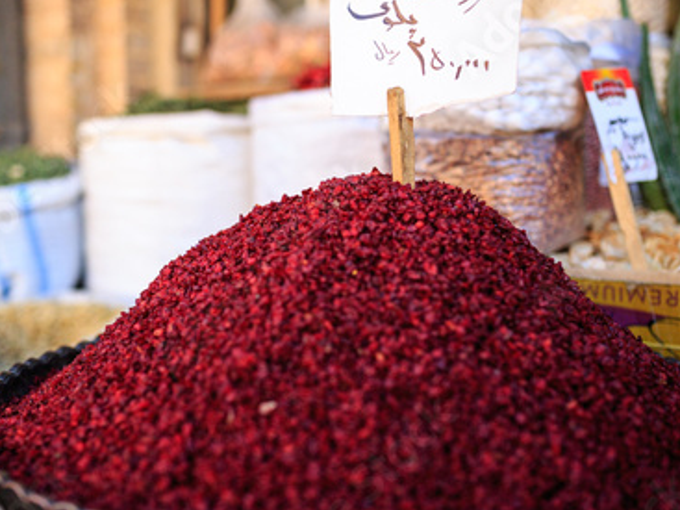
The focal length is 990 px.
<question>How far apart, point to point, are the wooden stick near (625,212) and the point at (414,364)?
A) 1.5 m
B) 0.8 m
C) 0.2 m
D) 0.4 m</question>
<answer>B)</answer>
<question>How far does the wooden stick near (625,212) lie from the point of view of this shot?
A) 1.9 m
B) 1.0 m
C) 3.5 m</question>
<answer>A)</answer>
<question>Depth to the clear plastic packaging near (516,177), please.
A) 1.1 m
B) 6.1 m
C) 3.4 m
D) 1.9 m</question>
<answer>D)</answer>
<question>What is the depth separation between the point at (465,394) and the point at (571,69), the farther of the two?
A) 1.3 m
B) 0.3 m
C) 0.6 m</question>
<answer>C)</answer>
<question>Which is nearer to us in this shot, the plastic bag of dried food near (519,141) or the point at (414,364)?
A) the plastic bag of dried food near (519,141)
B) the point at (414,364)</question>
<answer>B)</answer>
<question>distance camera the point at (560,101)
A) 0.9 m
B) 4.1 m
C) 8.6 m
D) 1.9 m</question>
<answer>D)</answer>
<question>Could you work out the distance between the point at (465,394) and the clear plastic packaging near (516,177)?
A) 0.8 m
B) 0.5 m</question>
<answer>A)</answer>
